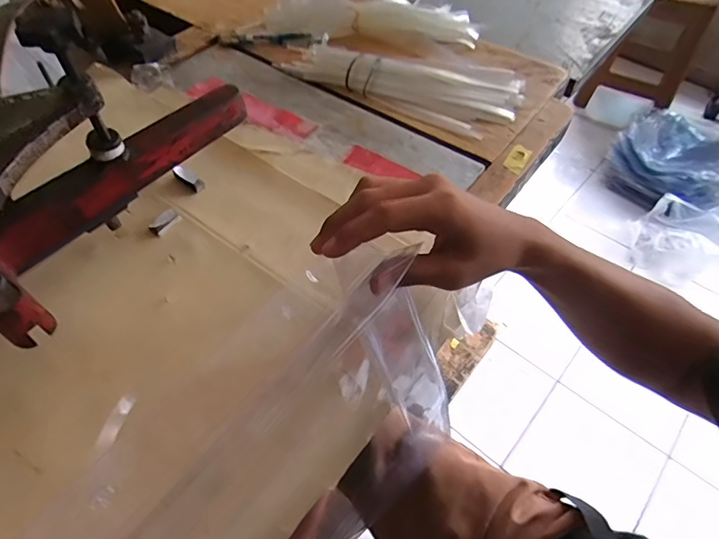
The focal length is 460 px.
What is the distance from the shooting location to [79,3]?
0.517m

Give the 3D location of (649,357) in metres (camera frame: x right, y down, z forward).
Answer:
(0.240, 0.073, 0.381)

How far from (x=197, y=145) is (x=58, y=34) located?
0.476ft

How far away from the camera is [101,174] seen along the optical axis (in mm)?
350

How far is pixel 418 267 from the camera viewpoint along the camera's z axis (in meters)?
0.298

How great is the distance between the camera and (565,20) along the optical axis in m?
0.719

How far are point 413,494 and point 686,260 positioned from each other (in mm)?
1559

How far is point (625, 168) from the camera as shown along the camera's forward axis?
194.3cm

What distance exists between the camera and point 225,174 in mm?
453

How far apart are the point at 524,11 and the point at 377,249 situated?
0.646m

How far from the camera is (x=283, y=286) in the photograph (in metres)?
0.373

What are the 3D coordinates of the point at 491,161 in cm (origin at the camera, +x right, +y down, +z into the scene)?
(13.8, -11.3, 48.3)

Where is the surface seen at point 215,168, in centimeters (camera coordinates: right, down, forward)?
(-14.2, -10.0, 45.5)

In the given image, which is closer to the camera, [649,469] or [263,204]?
[263,204]

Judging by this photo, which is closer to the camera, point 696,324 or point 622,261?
point 696,324

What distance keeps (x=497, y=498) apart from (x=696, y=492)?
3.774ft

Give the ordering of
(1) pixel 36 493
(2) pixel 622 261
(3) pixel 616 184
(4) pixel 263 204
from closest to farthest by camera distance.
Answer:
(1) pixel 36 493, (4) pixel 263 204, (2) pixel 622 261, (3) pixel 616 184

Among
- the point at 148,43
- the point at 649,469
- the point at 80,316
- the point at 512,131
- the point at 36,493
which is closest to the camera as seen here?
the point at 36,493

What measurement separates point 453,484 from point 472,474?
0.078 feet

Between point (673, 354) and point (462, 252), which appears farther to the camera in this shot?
point (673, 354)

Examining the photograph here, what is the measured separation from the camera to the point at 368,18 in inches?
24.24

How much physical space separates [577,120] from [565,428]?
64.84 inches

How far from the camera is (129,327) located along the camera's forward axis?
35.2 cm
